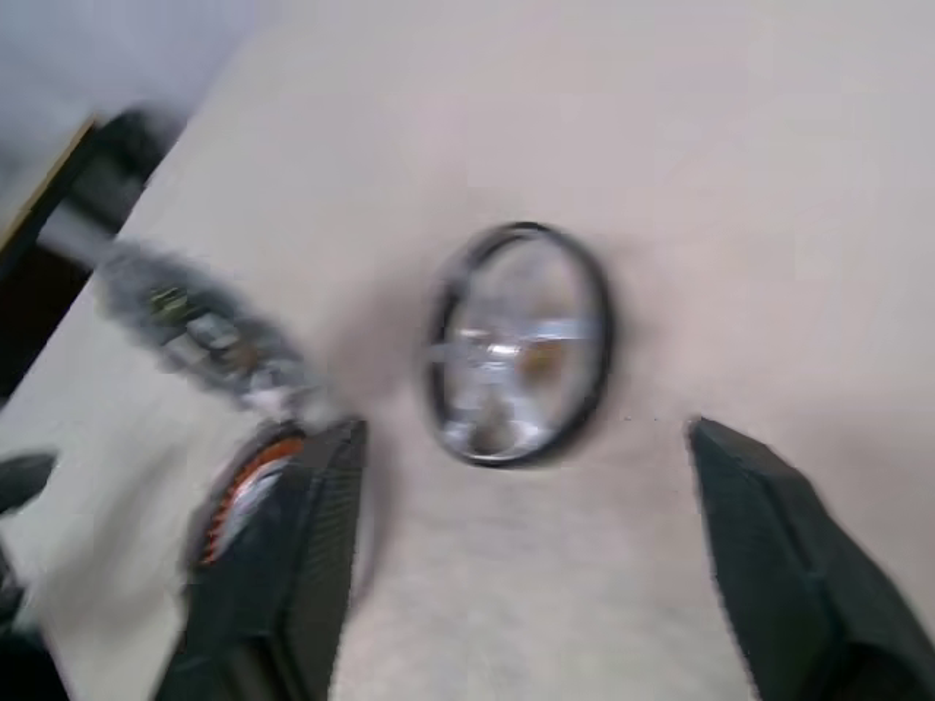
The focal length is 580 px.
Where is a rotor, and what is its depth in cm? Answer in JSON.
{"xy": [514, 343], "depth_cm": 17.8}
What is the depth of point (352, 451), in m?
0.09
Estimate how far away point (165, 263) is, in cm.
19.0
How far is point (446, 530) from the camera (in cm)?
18.0
